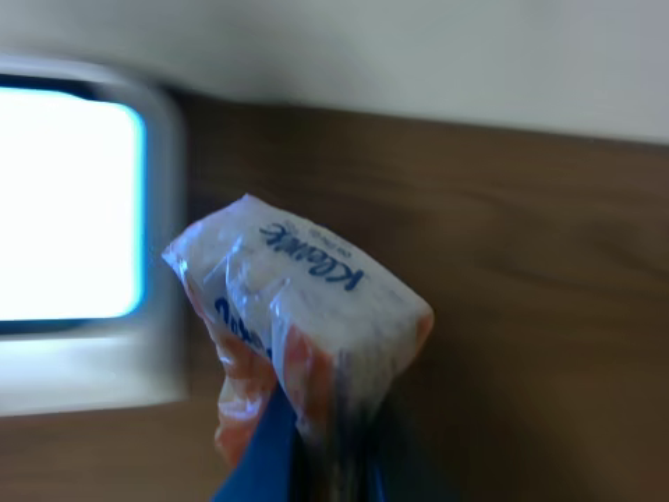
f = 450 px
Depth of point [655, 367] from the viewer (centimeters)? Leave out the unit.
29.8
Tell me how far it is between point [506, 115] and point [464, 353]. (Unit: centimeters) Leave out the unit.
16.0
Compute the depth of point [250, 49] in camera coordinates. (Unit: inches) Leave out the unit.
9.0
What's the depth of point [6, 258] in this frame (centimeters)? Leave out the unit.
20.6
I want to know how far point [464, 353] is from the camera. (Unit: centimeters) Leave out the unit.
26.1
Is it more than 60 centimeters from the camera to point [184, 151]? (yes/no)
no
